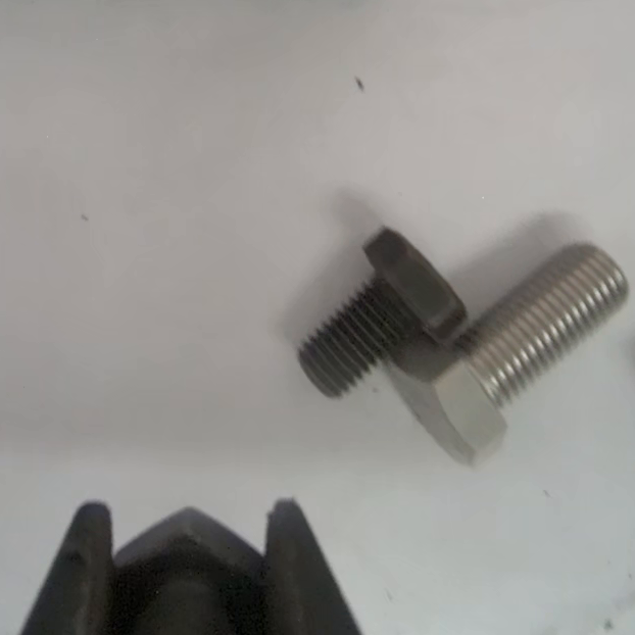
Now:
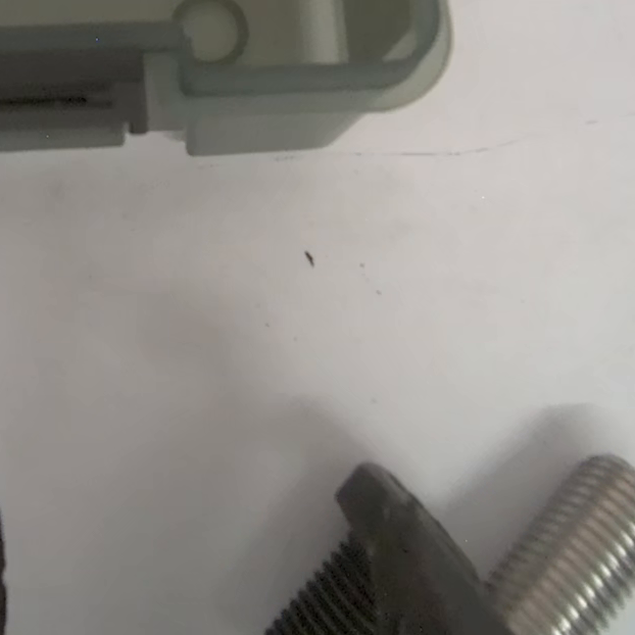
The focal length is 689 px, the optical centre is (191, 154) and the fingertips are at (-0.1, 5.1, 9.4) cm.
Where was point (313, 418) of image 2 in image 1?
[352, 201]
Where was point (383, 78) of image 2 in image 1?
out of view
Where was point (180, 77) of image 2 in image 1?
out of view
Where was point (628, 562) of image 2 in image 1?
[587, 314]
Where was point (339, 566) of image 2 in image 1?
[363, 297]
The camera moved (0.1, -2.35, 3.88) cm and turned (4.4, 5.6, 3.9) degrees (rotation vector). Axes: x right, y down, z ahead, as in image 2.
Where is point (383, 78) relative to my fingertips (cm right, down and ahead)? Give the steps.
Match in image 1: out of view, so can't triangulate
Depth ≈ 8.8 cm
Right of the camera = (x - centre x) × depth / focal length = (383 - 191) × 8.8 / 689 = 2.5 cm
Down from the camera = (y - centre y) × depth / focal length = (78 - 154) × 8.8 / 689 = -1.0 cm
Offset = (right, down, depth) - fingertips = (2.5, -1.0, 8.8) - (-0.1, 5.1, 9.4) = (2.6, -6.1, -0.6) cm
Would closing now pinch that exact spot? no
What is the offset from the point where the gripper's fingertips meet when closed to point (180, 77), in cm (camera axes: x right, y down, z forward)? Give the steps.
Match in image 1: out of view, so can't triangulate
Depth ≈ 8.6 cm
Right of the camera = (x - centre x) × depth / focal length = (180 - 191) × 8.6 / 689 = -0.1 cm
Down from the camera = (y - centre y) × depth / focal length = (77 - 154) × 8.6 / 689 = -1.0 cm
Offset = (right, down, depth) - fingertips = (-0.1, -1.0, 8.6) - (-0.1, 5.1, 9.4) = (0.0, -6.1, -0.8) cm
Would closing now pinch that exact spot? no
